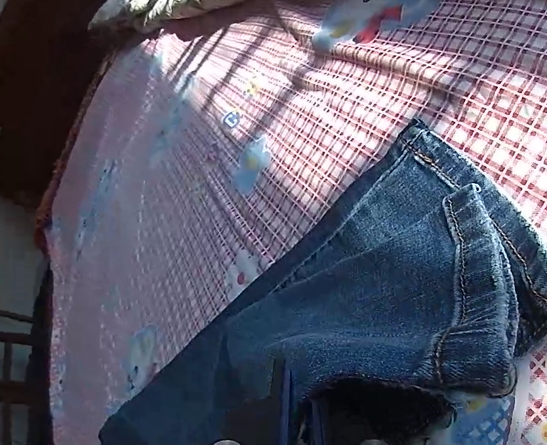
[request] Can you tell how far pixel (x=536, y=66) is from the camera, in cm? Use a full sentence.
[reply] Along the camera's viewing axis, pixel (x=536, y=66) is 17.9 cm out.
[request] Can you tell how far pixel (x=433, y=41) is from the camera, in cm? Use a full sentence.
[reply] Along the camera's viewing axis, pixel (x=433, y=41) is 25.5 cm out.
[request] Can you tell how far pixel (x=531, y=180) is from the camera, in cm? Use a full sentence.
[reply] Along the camera's viewing axis, pixel (x=531, y=180) is 17.2 cm out.
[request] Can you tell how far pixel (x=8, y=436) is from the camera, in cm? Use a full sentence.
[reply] Along the camera's viewing axis, pixel (x=8, y=436) is 111.4 cm out.
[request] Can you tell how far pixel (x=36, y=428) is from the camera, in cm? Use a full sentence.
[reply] Along the camera's viewing axis, pixel (x=36, y=428) is 110.8 cm out.
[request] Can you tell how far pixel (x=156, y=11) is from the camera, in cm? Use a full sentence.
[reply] Along the camera's viewing axis, pixel (x=156, y=11) is 87.4 cm out.
